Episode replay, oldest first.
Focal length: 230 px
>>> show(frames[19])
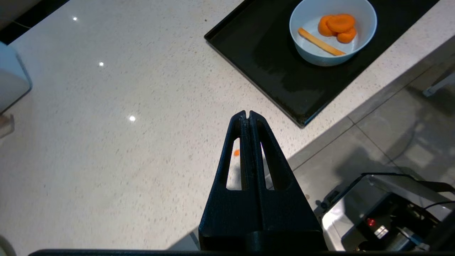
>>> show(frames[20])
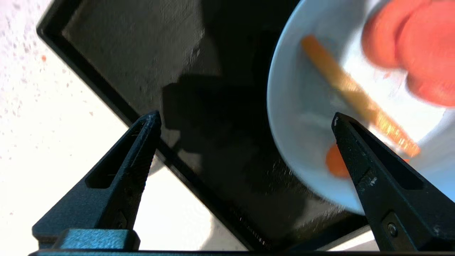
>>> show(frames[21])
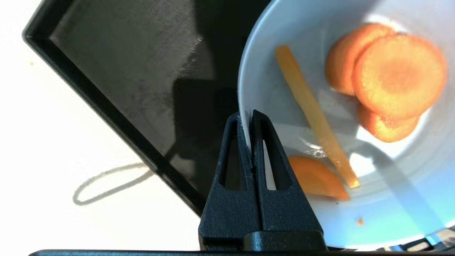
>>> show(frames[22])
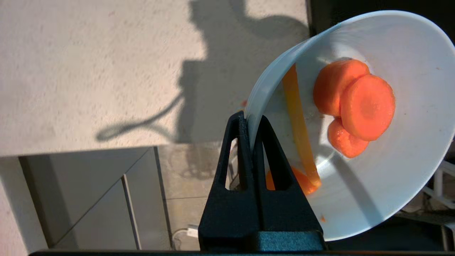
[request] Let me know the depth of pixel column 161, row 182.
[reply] 1.236 m.
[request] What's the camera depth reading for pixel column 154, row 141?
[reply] 0.347 m.
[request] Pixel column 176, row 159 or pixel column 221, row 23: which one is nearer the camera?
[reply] Pixel column 221, row 23.
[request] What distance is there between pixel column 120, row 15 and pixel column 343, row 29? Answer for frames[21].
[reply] 0.131 m.
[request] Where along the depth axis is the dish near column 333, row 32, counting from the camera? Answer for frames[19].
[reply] 0.367 m.
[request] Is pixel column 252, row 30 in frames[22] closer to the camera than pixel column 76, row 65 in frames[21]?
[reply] No.
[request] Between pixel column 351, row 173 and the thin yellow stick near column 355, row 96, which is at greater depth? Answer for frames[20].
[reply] The thin yellow stick near column 355, row 96.
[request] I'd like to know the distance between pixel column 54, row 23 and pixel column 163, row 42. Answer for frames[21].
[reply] 0.071 m.
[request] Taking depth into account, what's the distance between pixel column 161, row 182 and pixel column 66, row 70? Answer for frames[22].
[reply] 0.989 m.
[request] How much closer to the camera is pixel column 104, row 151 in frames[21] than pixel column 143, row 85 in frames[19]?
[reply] 0.251 m.
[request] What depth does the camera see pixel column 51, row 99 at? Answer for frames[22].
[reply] 0.332 m.
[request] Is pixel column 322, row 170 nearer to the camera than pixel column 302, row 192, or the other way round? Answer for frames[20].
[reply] Pixel column 322, row 170.
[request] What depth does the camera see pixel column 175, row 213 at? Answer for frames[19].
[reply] 0.357 m.
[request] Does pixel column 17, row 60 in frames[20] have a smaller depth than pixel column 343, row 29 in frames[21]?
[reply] No.
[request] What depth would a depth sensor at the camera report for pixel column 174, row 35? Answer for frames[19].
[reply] 0.445 m.
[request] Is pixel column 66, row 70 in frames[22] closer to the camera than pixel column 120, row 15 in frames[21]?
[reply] No.
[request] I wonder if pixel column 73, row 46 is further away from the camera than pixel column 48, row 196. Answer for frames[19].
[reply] Yes.
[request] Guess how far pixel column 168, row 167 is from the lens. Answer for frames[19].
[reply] 0.377 m.
